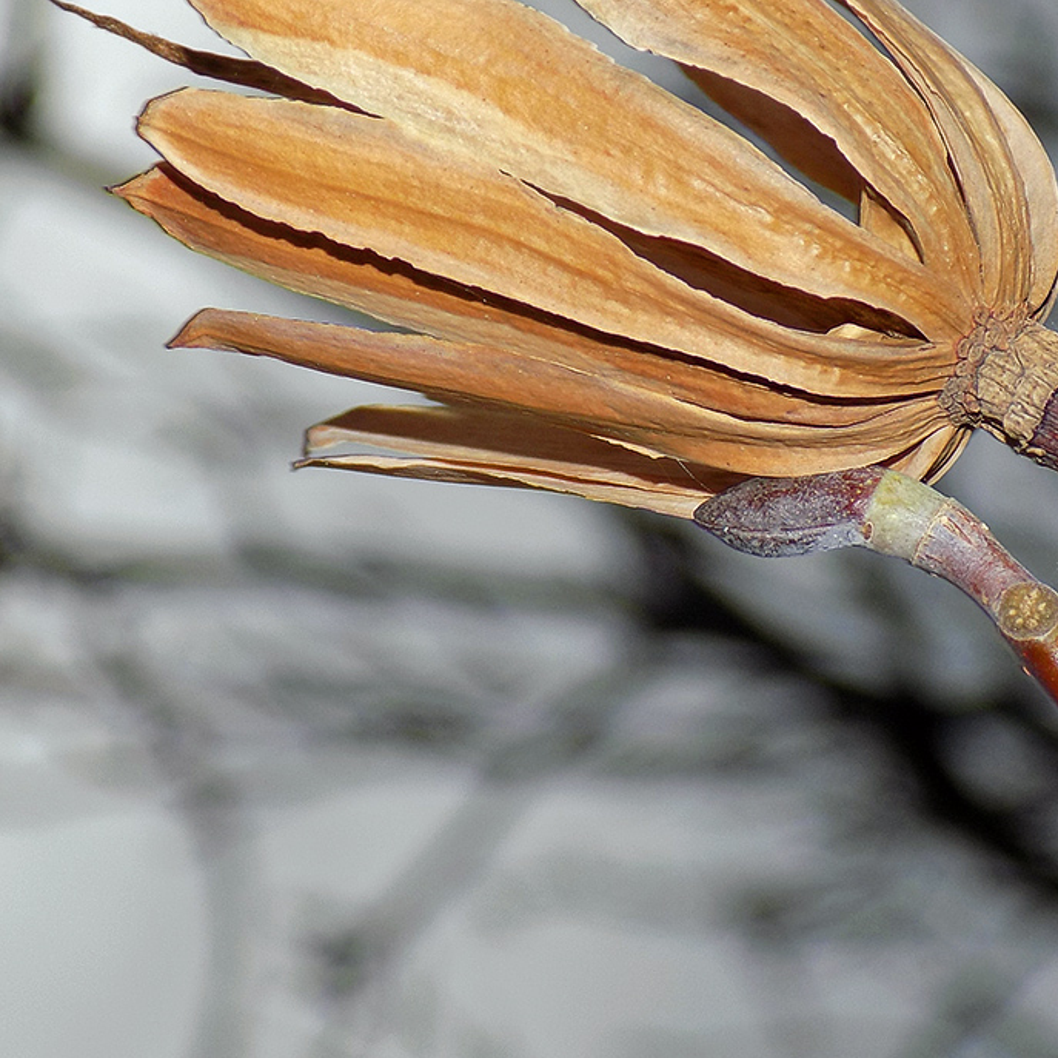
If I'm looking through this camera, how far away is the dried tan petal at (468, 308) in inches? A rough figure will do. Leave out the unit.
4
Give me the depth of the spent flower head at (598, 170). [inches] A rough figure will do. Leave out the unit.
4
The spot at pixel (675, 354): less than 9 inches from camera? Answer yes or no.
Yes
